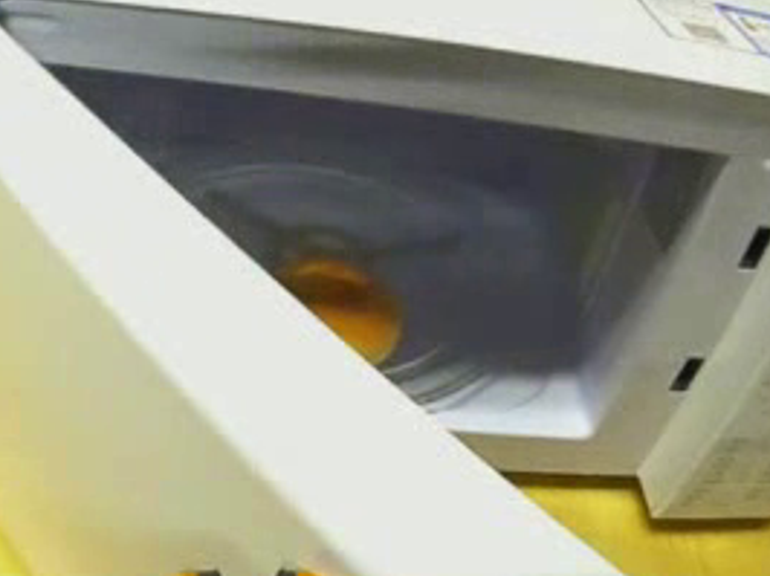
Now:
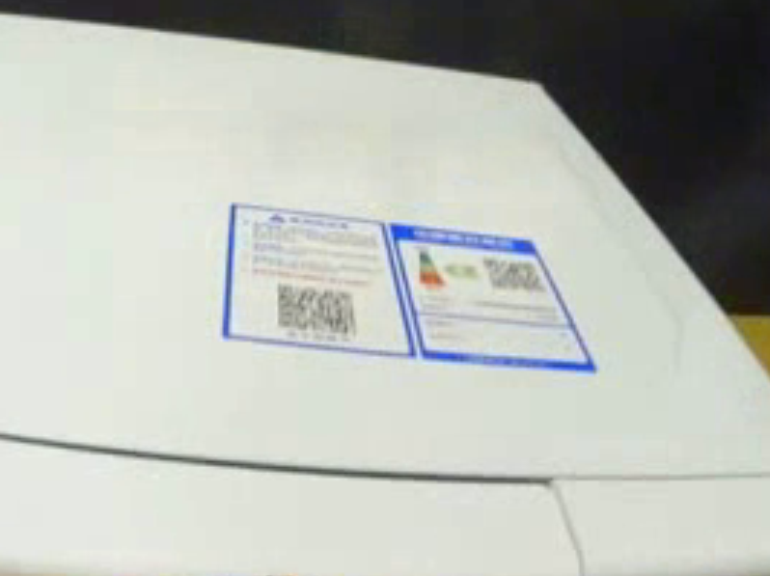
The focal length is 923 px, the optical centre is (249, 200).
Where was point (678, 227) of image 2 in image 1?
out of view
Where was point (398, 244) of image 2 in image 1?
[729, 16]
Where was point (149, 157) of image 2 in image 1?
out of view
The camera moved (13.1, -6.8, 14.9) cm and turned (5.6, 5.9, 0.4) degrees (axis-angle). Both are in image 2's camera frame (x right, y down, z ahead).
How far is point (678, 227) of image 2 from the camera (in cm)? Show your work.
In image 1: out of view, so can't triangulate
Depth by eye ≈ 62.9 cm
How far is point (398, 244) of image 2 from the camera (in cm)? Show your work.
In image 1: (729, 16)
Lens distortion: too large to triangulate
Depth by eye ≈ 23.0 cm
